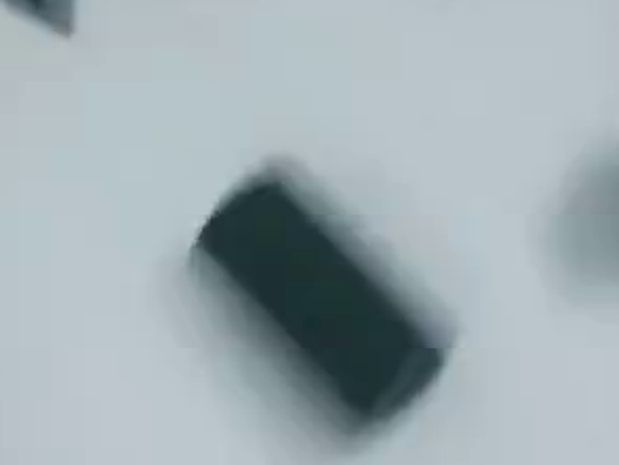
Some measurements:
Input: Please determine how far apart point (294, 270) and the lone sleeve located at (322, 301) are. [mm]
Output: 11 millimetres
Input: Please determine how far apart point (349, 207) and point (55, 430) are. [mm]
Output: 108 millimetres
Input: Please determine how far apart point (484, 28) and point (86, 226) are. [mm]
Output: 128 millimetres
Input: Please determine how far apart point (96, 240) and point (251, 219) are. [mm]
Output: 49 millimetres
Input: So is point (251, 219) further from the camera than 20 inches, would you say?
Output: no
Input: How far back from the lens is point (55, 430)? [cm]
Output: 27.8 centimetres
